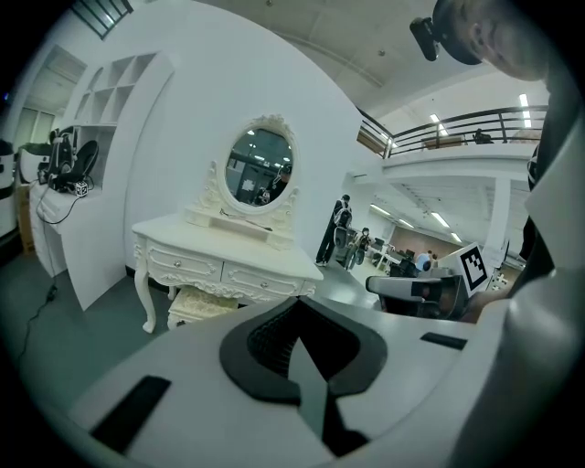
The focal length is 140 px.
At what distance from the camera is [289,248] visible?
36.06 inches

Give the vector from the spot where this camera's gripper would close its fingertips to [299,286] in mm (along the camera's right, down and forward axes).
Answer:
(19, 221, 559)

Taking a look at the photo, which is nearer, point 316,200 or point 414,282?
point 414,282

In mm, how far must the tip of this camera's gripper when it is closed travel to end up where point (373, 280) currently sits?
112

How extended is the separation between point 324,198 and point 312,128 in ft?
1.75

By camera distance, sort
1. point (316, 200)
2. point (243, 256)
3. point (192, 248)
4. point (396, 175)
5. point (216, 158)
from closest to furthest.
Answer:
1. point (192, 248)
2. point (243, 256)
3. point (216, 158)
4. point (316, 200)
5. point (396, 175)

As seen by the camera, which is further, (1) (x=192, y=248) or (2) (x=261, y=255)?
(2) (x=261, y=255)

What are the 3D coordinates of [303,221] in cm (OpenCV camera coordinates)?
(7.4, -7.9, 101.9)

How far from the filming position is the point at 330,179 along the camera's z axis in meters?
1.00

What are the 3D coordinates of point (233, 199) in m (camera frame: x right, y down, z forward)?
(-0.401, -0.216, 0.861)

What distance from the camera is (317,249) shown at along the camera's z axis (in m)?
1.11

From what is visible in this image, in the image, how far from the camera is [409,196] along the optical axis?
298.7 centimetres

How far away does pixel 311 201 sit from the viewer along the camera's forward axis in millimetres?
998

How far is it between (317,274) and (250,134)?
979 millimetres

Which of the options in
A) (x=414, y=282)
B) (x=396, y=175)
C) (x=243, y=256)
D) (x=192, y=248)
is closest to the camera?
(x=414, y=282)

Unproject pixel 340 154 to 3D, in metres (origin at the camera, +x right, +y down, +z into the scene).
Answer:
(0.366, -0.610, 0.974)

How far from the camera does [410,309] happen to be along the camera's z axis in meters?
0.14

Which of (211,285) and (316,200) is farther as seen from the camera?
(316,200)

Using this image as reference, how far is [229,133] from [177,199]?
562mm

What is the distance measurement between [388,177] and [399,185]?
601 millimetres

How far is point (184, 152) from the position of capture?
701 mm

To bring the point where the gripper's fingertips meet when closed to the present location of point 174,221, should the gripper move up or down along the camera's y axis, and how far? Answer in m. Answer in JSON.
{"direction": "up", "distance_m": 0.115}

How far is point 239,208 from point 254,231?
0.622 ft

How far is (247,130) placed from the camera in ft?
2.52

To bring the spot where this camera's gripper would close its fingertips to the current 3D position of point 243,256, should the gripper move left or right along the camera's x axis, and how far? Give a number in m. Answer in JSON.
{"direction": "left", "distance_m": 0.244}

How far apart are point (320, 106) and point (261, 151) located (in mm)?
578

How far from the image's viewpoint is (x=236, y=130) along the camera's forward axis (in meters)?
0.75
